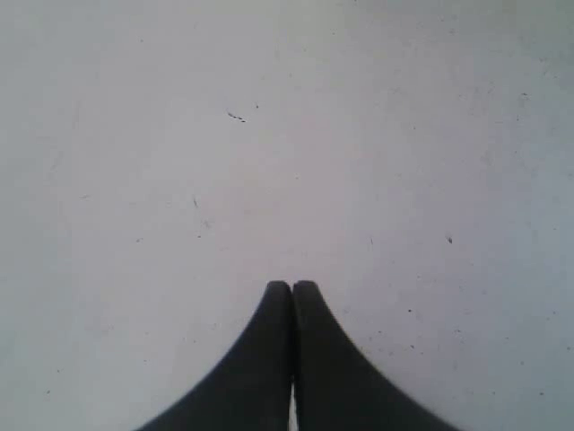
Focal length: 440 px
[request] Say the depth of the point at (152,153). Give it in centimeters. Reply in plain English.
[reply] The distance from the camera to the point at (152,153) is 27.0cm.
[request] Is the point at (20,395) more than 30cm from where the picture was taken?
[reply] No.
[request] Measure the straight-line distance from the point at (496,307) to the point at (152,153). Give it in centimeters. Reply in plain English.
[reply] The point at (152,153) lies at a distance from the point at (496,307) of about 20.6cm.
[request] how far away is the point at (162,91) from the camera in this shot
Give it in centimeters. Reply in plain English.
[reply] The camera sees the point at (162,91) at a depth of 30.4cm.
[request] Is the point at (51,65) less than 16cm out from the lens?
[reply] No.
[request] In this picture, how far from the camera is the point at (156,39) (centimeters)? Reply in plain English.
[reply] Relative to the camera, the point at (156,39) sits at a depth of 33.9cm.
